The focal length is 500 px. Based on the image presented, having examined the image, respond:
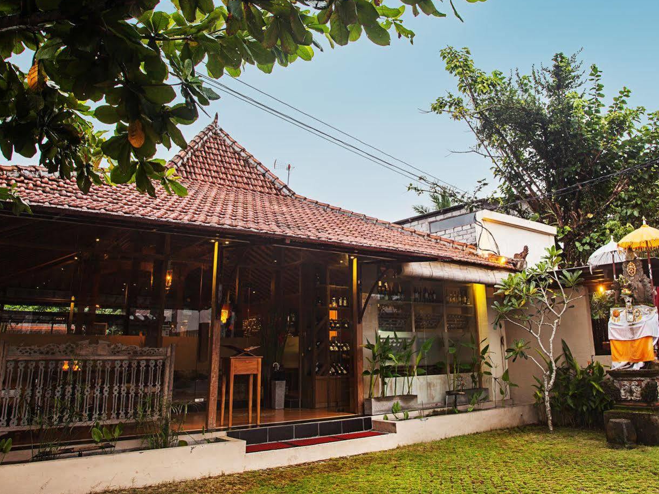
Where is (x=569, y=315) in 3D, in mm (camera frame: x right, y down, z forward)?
(4746, 1359, 9634)

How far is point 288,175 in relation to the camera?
1371cm

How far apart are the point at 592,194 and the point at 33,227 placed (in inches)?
601

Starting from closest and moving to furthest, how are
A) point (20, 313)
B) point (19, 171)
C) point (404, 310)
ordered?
point (19, 171) < point (404, 310) < point (20, 313)

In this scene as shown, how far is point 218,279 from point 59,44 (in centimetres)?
530

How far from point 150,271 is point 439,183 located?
12152 millimetres

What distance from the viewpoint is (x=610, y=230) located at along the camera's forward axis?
14253mm

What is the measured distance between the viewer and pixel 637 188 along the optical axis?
48.1 ft

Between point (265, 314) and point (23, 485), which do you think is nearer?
point (23, 485)

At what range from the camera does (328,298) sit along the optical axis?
343 inches

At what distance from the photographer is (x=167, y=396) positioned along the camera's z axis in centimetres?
615

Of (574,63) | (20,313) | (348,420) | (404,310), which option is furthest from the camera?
(574,63)

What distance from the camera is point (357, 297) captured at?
7.96 metres

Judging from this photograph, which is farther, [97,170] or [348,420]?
[348,420]

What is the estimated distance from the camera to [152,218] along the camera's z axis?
220 inches

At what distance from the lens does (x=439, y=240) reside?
9708 mm

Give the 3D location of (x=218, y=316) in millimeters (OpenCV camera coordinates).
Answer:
(-1405, 880, 6841)

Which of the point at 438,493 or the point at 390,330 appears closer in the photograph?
the point at 438,493

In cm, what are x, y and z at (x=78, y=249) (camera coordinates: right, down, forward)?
(-395, 0, 855)

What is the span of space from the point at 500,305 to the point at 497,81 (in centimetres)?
1077

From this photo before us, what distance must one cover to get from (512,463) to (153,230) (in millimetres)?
4991

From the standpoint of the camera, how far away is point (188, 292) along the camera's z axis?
10907mm

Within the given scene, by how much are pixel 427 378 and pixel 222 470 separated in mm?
3966
